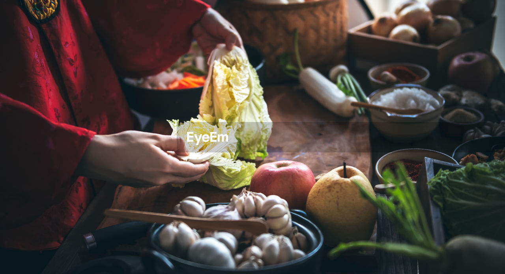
The green cabbage at column 236, row 100 sits 76.9 cm from the camera.
The vector from the white daikon radish at column 317, row 84 to the green cabbage at column 236, row 100 has a length of 30.1 cm.
The depth at the white daikon radish at column 317, row 84 is 100.9 cm.
The distance between the lens and the ceramic bowl at column 178, row 97 is 85.6 cm.
The range from the camera to the wooden spoon at column 192, row 221 is 52.6 cm.
Out of the bowl of red chili powder at column 408, row 160 and the wooden crate at column 415, row 52, the one further from the camera is the wooden crate.
Seen from the camera, the spot at column 154, row 202 lies at a depth of 71.4 cm.
Looking through the camera, the spot at column 140, row 68 is about 88.8 cm away.
